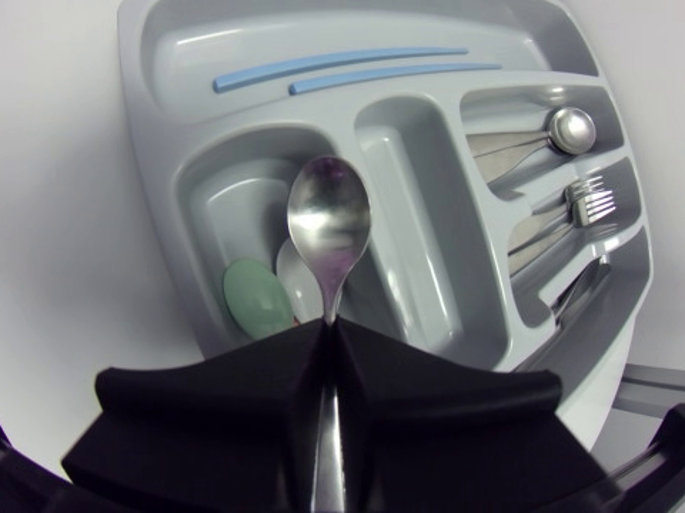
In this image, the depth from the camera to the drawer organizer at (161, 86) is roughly 0.117 m.
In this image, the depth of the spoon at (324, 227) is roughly 0.105 m.
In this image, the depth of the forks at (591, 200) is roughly 0.224 m.
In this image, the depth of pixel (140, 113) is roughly 0.090 m.
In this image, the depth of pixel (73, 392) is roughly 0.100 m.
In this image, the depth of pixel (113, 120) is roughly 0.111 m.
